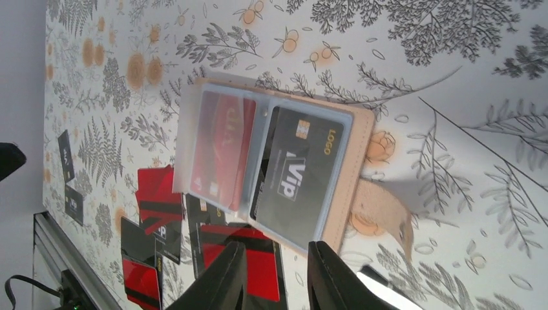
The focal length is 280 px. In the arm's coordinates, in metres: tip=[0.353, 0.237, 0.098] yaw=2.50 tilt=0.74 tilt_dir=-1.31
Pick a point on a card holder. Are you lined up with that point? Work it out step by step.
Card holder: pixel (358, 168)
Where the gripper would land, going straight down: (366, 212)
Gap right in the picture ≈ -0.003 m
Gap up in the picture ≈ 0.026 m
Picture right, in the arm's axes = (cos(yaw), sin(yaw)) = (cos(2.50), sin(2.50)) = (-0.801, 0.598)
Picture up, in the arm's axes = (-sin(yaw), cos(yaw)) = (-0.598, -0.801)
Move = gap right * picture right + gap up * picture up = -0.003 * (-0.801, 0.598) + 0.026 * (-0.598, -0.801) = (-0.013, -0.023) m
Goal = tip + move = (0.353, 0.237) + (-0.013, -0.023) = (0.340, 0.214) m
Length of the move = sqrt((-0.013)^2 + (-0.023)^2) = 0.026 m
Lined up (within 0.02 m)? 0.026 >= 0.02, so no
